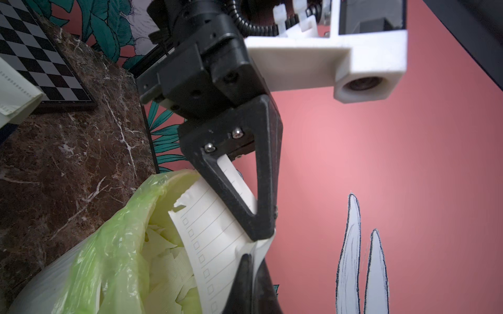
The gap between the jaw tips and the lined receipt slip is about 1.3 inches.
